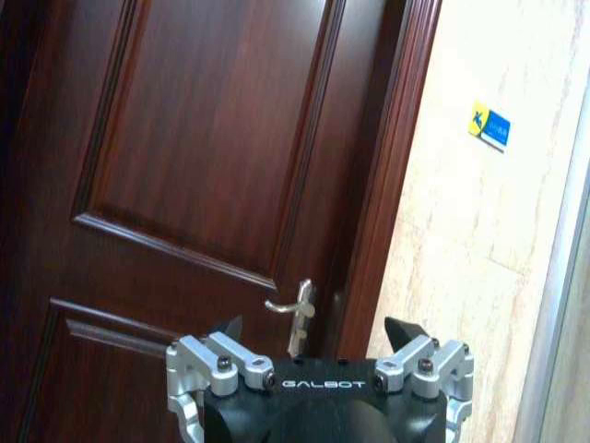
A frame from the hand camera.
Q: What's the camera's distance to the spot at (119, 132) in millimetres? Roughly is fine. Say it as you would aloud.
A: Six hundred twelve millimetres.
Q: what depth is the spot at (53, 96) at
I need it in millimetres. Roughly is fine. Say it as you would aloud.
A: Five hundred seventy-five millimetres.
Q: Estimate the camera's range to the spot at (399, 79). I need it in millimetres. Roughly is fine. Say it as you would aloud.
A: Six hundred sixty-eight millimetres.
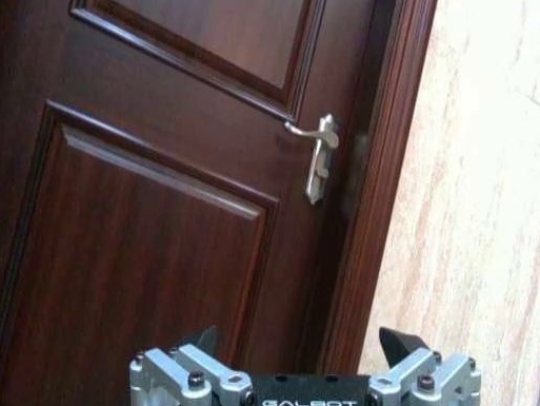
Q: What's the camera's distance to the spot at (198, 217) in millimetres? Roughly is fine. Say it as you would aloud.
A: Six hundred sixty-eight millimetres.
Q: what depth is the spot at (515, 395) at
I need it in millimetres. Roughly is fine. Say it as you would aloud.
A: Seven hundred twenty-eight millimetres.
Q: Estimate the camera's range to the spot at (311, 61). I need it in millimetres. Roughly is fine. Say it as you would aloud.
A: Seven hundred twenty-four millimetres.
